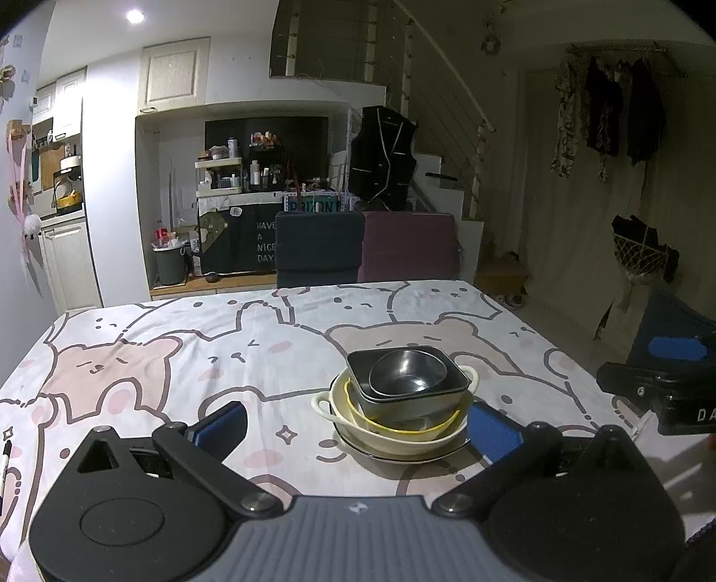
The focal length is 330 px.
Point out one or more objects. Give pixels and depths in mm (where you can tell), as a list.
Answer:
- cream two-handled bowl (394,441): 336 mm
- black marker (6,455)
- square dark dish (443,394): 365 mm
- round steel bowl (408,374): 435 mm
- bear-print tablecloth (179,354): 558 mm

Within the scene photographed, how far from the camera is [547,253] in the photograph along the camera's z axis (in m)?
2.697

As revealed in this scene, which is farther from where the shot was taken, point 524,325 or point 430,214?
point 430,214

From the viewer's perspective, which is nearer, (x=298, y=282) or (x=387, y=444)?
(x=387, y=444)

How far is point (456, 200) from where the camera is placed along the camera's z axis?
237.9 cm

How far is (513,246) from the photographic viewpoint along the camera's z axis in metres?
3.120

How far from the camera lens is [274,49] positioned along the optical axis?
1543mm

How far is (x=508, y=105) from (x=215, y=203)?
2.700 meters

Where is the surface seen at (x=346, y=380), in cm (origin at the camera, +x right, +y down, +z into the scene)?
(-1.4, 7.1, 44.0)

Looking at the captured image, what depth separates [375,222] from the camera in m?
2.062

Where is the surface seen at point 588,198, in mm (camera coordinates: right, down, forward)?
(1865, -1039, 2081)

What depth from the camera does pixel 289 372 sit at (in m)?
0.539

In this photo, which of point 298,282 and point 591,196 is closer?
point 298,282

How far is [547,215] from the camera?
8.544ft

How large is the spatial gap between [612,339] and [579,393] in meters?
2.251

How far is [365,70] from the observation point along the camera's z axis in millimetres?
1766

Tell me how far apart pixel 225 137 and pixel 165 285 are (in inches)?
46.51

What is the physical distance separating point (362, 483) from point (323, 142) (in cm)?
255.7
